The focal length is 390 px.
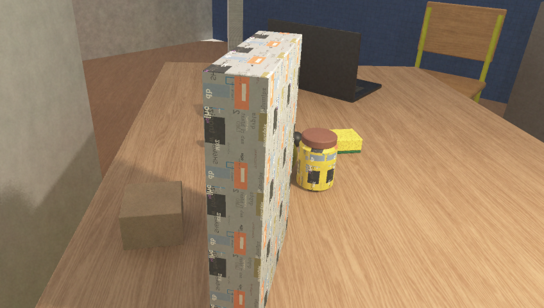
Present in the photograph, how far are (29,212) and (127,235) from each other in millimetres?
684

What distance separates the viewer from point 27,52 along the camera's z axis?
1.049 meters

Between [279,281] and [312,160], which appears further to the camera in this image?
[312,160]

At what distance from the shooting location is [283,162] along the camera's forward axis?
0.459 meters

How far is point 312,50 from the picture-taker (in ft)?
3.809

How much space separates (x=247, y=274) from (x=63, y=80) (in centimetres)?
115.4

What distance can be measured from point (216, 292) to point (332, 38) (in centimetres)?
86.1

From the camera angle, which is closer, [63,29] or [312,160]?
[312,160]

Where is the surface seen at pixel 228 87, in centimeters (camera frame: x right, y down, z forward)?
(-3.5, -5.3, 31.5)

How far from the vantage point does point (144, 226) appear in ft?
1.766

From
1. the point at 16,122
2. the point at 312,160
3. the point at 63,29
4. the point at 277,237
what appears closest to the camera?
the point at 277,237

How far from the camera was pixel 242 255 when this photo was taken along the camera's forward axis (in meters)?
0.389

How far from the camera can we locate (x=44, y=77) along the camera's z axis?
114.8cm

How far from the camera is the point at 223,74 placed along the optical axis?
311 millimetres

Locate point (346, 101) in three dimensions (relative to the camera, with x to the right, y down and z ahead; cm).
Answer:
(21.9, -15.6, 116.3)

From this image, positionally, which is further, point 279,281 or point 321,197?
point 321,197

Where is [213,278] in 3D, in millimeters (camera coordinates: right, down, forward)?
(-61, 130, 412)

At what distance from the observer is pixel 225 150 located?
341 millimetres

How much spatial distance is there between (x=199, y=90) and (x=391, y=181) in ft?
2.197

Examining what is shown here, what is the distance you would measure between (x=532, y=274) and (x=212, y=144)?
1.606 ft

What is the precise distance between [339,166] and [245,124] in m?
0.502

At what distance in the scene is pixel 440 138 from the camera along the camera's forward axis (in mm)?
949

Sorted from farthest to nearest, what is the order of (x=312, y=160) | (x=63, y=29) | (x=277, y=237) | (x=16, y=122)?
(x=63, y=29) > (x=16, y=122) > (x=312, y=160) > (x=277, y=237)
